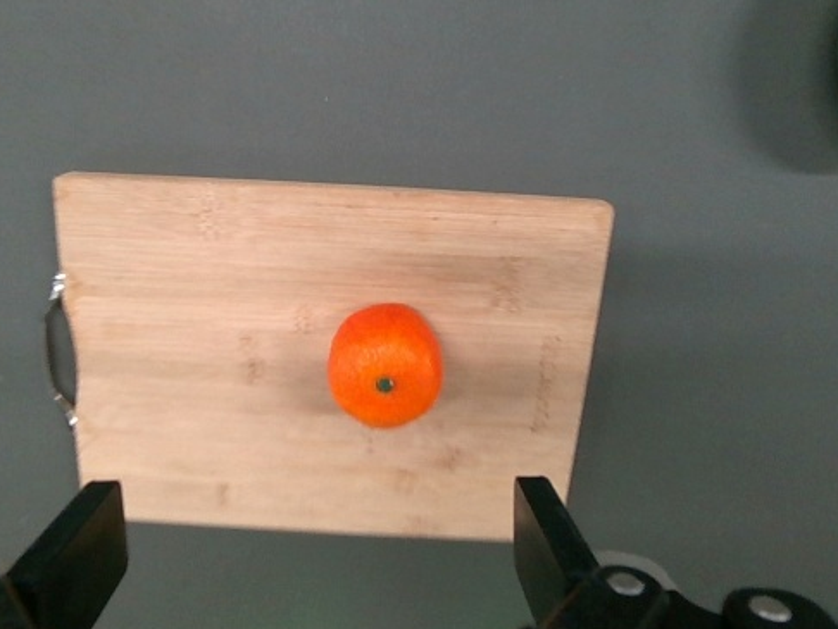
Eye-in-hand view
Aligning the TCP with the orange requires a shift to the right.
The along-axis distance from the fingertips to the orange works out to 8.0 inches.
